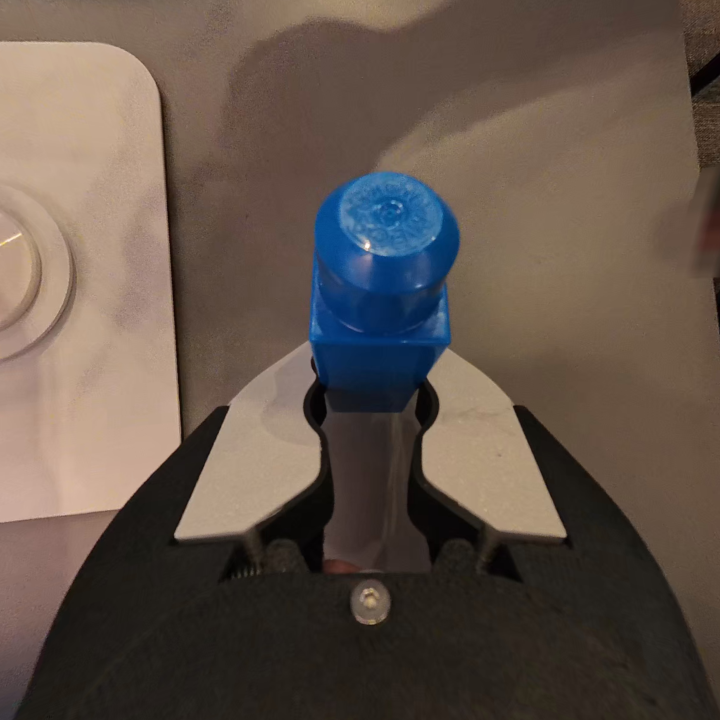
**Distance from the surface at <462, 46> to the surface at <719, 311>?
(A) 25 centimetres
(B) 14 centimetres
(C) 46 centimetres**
(A)

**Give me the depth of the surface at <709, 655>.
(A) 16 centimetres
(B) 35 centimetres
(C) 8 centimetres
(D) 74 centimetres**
(A)

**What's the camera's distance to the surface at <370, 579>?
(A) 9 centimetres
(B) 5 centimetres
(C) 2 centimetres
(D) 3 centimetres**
(B)

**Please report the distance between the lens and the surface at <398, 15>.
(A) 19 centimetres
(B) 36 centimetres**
(A)

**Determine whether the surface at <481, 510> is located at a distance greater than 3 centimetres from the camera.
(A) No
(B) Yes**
(B)

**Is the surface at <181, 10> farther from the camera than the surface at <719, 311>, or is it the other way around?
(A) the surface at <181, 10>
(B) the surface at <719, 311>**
(B)

